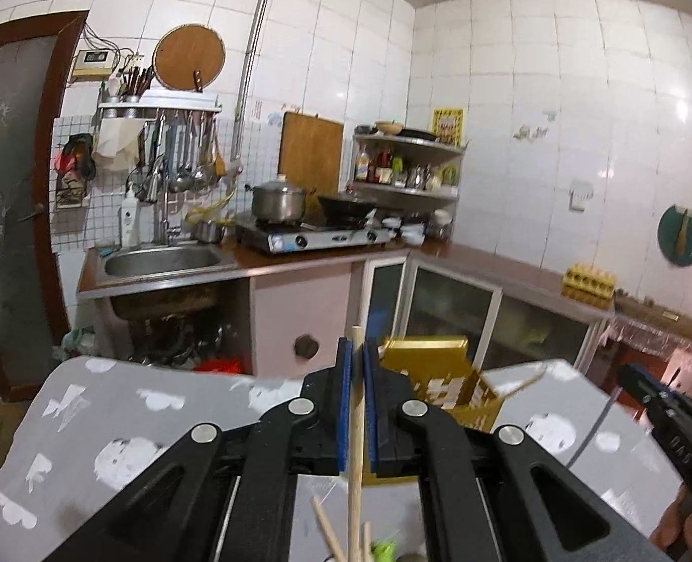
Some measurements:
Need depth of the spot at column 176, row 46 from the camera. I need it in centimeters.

97cm.

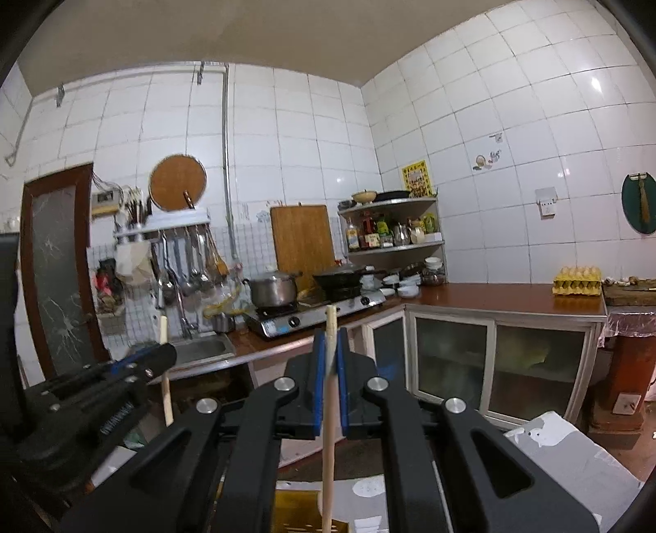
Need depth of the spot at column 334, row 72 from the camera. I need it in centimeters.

180cm.

